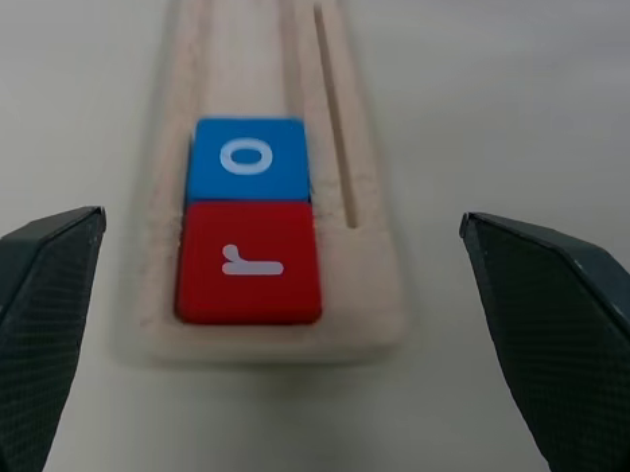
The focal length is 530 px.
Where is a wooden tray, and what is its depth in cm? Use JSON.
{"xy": [268, 327], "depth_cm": 12.3}
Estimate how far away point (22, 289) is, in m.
0.065
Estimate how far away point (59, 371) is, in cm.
7.9
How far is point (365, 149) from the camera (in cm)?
16.5
